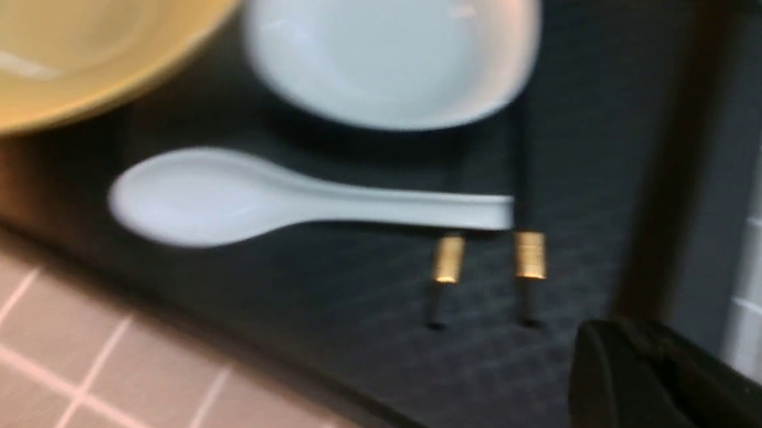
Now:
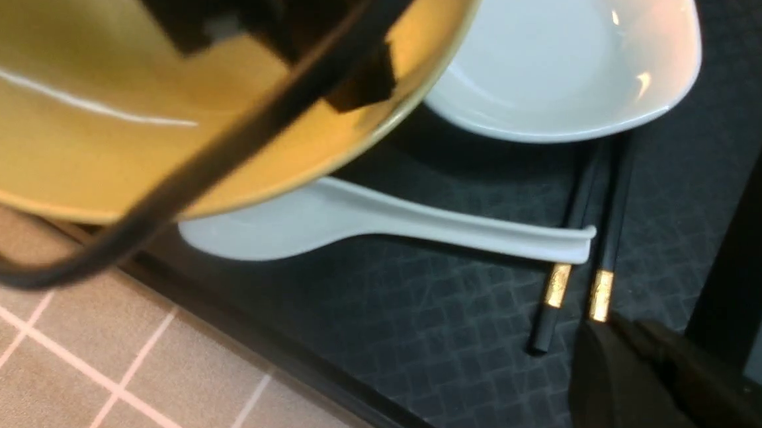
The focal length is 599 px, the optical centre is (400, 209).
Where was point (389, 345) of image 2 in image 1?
[343, 332]
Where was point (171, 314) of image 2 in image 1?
[129, 318]
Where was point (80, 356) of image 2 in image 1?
[40, 365]
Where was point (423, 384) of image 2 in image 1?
[376, 366]
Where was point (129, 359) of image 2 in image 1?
[90, 364]
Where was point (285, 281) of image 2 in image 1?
[239, 278]
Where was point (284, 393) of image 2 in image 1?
[243, 385]
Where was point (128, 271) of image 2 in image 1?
[84, 279]
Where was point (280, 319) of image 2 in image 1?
[236, 315]
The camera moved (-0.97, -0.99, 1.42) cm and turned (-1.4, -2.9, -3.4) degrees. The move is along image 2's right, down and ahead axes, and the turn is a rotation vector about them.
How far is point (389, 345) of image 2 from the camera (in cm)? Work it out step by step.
Match in image 1: (343, 332)
Lens distortion: small
Corrected for the turn = (343, 332) rotated by (1.4, 2.9, 3.4) degrees = (367, 314)
Disparity in y = 314 - 345 = -31 px
Pixels from centre = 314 - 209 = 105 px
Depth = (focal length * move down - pixels from centre * move ahead) / disparity = (599 * (-0.99) - 105 * 1.42) / (-31) = (-593.01 - 149.1) / (-31) = -742.11 / (-31) = 23.9 cm
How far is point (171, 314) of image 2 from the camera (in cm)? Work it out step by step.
Match in image 1: (129, 318)
Lens distortion: small
Corrected for the turn = (129, 318) rotated by (1.4, 2.9, 3.4) degrees = (160, 286)
Disparity in y = 286 - 314 = -28 px
Pixels from centre = 286 - 209 = 77 px
Depth = (focal length * move down - pixels from centre * move ahead) / disparity = (599 * (-0.99) - 77 * 1.42) / (-28) = (-593.01 - 109.34) / (-28) = -702.35 / (-28) = 25.1 cm
